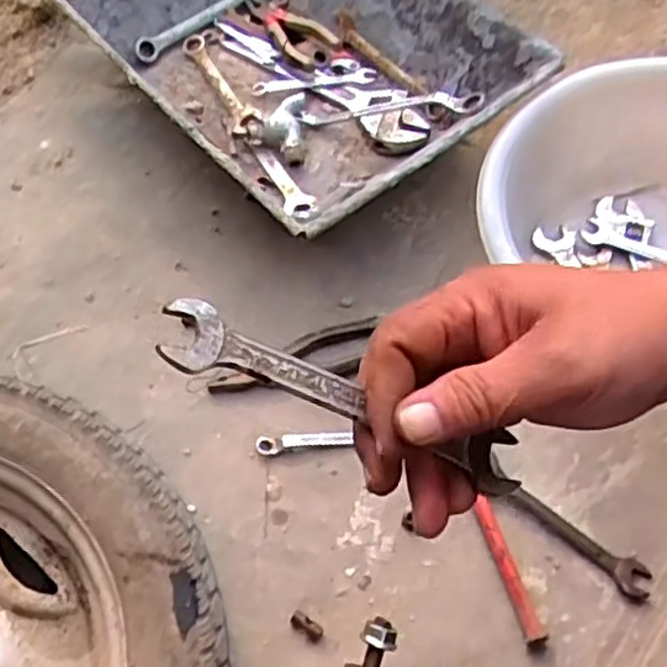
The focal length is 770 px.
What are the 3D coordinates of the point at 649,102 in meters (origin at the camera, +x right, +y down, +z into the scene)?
(0.286, -0.210, 0.723)

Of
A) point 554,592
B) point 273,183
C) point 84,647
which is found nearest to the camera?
point 84,647

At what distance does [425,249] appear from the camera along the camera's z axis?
0.778m

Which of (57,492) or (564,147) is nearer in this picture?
(57,492)

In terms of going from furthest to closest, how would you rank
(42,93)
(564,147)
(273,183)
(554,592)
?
(42,93) → (273,183) → (564,147) → (554,592)

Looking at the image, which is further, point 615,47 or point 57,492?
point 615,47

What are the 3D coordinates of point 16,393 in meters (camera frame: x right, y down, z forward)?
(-0.235, 0.045, 0.556)

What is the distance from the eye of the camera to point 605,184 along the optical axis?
2.511 ft

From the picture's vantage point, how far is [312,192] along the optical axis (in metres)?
0.806

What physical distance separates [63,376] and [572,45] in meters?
0.626

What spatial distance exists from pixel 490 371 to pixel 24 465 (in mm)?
385

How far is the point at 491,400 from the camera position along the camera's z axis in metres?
0.282

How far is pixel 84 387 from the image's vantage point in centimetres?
68.5

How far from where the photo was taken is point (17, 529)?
0.560m

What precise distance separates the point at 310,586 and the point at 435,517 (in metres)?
0.330

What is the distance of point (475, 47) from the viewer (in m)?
0.755

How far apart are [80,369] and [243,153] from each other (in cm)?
28.6

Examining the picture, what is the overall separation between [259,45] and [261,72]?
5.0cm

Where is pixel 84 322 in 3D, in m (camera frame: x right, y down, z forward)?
(-0.238, -0.011, 0.721)

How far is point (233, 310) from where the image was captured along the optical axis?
740mm

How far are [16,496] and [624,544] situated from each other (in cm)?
46.5

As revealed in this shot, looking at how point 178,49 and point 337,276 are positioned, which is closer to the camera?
point 337,276

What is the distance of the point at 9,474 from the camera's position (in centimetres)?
54.2
